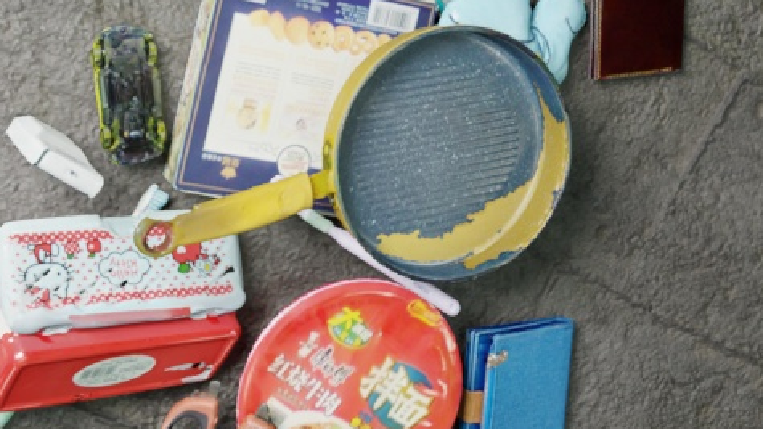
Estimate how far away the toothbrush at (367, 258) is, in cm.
113.8
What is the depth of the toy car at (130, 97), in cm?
109.9
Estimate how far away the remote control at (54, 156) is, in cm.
103.9
